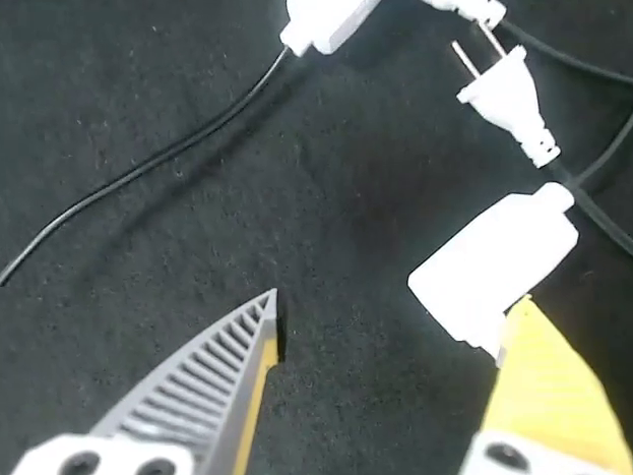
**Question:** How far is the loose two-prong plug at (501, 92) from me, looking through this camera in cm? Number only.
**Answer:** 15.4

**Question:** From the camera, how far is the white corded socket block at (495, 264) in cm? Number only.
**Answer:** 14.4

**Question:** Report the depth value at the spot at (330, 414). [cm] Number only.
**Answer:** 16.9

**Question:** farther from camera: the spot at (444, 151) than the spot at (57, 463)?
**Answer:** Yes.

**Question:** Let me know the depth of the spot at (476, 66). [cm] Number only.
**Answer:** 16.4

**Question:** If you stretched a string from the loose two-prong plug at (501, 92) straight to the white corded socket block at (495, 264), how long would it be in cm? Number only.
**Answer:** 5.7

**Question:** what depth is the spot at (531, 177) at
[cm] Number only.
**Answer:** 16.4

